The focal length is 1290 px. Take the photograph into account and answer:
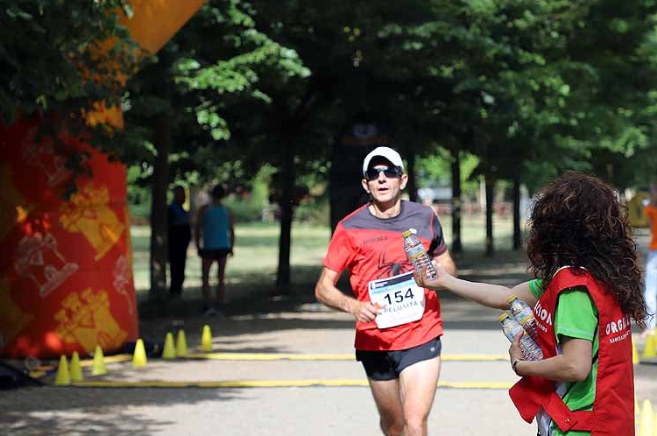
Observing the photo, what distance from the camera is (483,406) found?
10.4m

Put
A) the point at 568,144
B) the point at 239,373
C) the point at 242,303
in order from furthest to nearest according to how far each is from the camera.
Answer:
the point at 568,144 → the point at 242,303 → the point at 239,373

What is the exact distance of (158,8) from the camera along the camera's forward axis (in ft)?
43.9

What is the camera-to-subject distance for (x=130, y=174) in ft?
104

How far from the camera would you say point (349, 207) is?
20.8m

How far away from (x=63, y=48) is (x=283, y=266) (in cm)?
1317

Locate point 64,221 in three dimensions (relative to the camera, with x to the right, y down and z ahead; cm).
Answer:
(-278, 3, 1370)

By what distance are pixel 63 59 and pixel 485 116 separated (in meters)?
14.4

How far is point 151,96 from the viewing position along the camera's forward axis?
15216mm

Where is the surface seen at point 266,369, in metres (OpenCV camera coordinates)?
(-0.62, 1.51, 12.88)

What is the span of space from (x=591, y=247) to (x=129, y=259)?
421 inches

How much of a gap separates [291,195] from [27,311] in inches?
414

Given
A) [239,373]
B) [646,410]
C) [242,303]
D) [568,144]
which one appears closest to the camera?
[646,410]

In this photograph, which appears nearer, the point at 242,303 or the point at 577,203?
the point at 577,203

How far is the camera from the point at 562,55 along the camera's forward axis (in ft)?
86.7

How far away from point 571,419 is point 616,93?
25940 millimetres

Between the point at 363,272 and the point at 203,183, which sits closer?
the point at 363,272

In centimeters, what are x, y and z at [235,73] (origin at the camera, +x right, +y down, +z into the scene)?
(-121, -188, 1691)

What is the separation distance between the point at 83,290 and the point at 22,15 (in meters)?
4.54

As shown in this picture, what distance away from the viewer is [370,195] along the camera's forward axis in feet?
22.1

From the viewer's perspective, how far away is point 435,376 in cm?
645

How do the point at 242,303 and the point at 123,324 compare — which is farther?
the point at 242,303

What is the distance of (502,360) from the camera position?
13346mm
